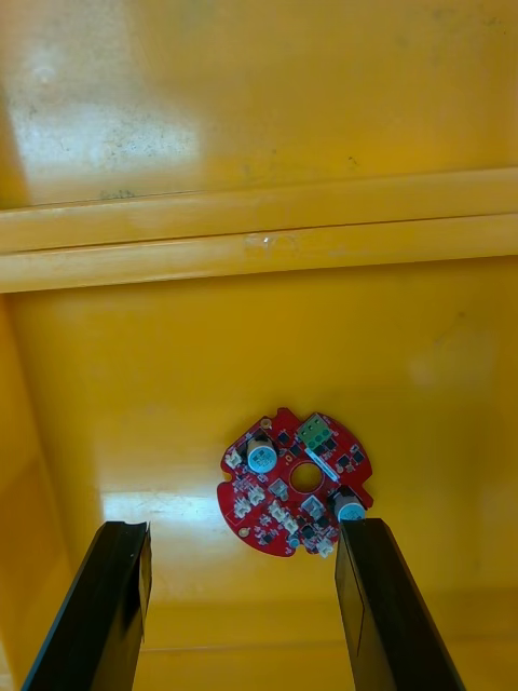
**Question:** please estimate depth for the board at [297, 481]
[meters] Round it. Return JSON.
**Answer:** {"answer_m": 0.25}

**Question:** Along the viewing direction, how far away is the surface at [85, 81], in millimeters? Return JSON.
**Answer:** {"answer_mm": 202}

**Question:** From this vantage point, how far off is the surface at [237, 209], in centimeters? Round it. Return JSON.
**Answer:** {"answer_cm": 16}

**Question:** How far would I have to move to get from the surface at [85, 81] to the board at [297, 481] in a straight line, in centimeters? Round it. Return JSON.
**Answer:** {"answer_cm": 24}

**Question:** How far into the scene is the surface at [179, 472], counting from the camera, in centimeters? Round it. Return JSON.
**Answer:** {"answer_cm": 26}

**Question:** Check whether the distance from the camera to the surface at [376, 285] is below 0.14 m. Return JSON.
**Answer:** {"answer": false}

